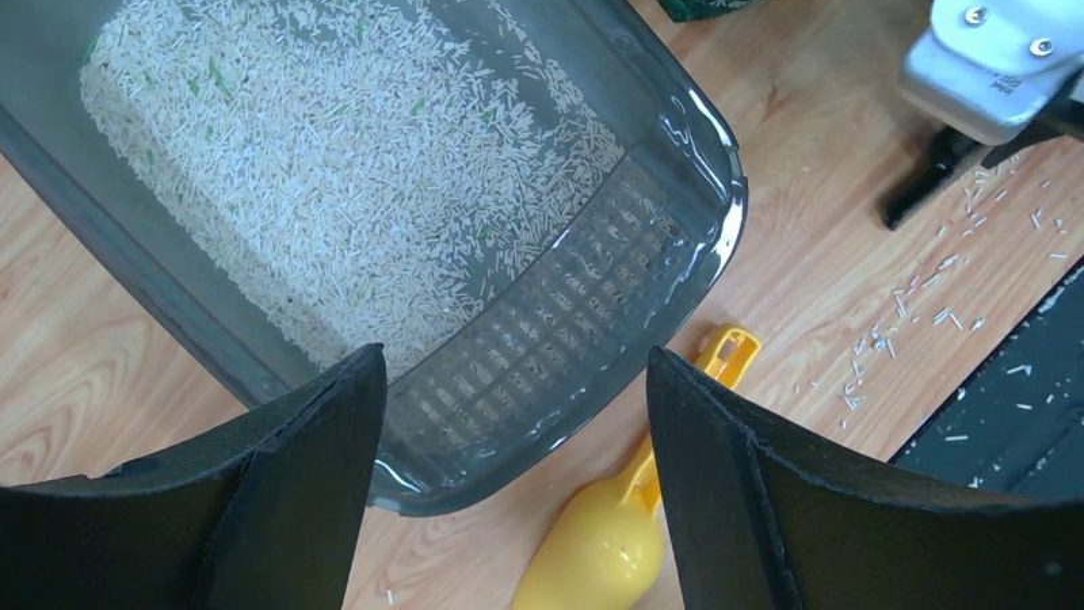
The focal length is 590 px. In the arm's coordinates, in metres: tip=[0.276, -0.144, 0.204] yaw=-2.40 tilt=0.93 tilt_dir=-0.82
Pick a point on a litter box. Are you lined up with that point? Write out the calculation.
Litter box: pixel (511, 382)
Where the gripper would land, going straight down: (516, 337)
Gap right in the image ≈ -0.002 m
Gap up in the image ≈ -0.021 m
Image right, in the arm's axes = (cos(yaw), sin(yaw)) = (cos(-2.40), sin(-2.40)) = (-0.737, -0.675)
Image up, in the arm's axes = (-sin(yaw), cos(yaw)) = (0.675, -0.737)
Move = gap right × image right + gap up × image up = -0.002 × (-0.737, -0.675) + (-0.021) × (0.675, -0.737) = (-0.013, 0.017) m
Goal = tip + move = (0.276, -0.144) + (-0.013, 0.017) = (0.263, -0.127) m
Distance to move = √((-0.013)² + 0.017²) = 0.021 m
Lined up (within 0.02 m)? 0.021 ≥ 0.02, so no
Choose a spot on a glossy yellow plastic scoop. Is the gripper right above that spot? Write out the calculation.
Glossy yellow plastic scoop: pixel (595, 565)
Where the gripper would land, going straight down: (516, 337)
Gap right in the image ≈ 0.044 m
Gap up in the image ≈ -0.123 m
Image right, in the arm's axes = (cos(yaw), sin(yaw)) = (cos(-2.40), sin(-2.40)) = (-0.737, -0.675)
Image up, in the arm's axes = (-sin(yaw), cos(yaw)) = (0.675, -0.737)
Move = gap right × image right + gap up × image up = 0.044 × (-0.737, -0.675) + (-0.123) × (0.675, -0.737) = (-0.115, 0.061) m
Goal = tip + move = (0.276, -0.144) + (-0.115, 0.061) = (0.161, -0.083) m
Distance to move = √((-0.115)² + 0.061²) = 0.130 m
Lined up (within 0.02 m)? 0.130 ≥ 0.02, so no
